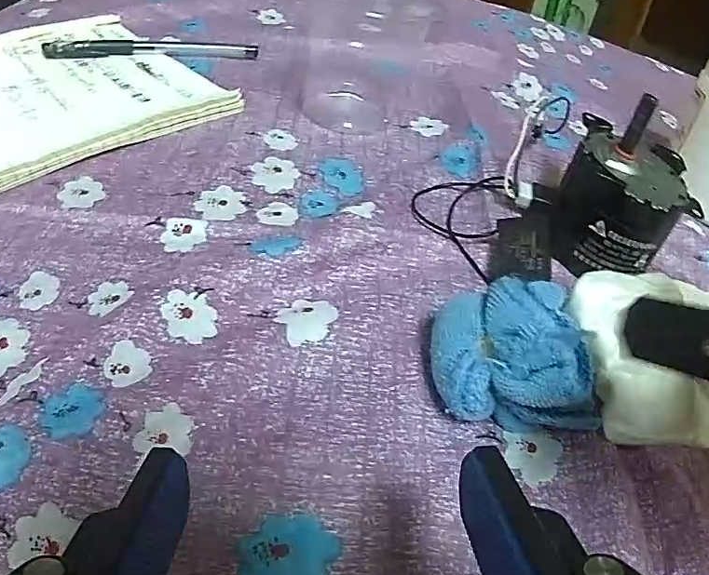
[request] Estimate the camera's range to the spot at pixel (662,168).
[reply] Approx. 24.7 cm
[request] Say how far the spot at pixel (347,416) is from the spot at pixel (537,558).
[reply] Approx. 10.6 cm
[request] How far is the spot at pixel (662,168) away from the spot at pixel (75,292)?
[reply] Approx. 26.4 cm
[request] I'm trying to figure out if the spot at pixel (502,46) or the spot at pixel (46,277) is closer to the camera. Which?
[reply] The spot at pixel (46,277)
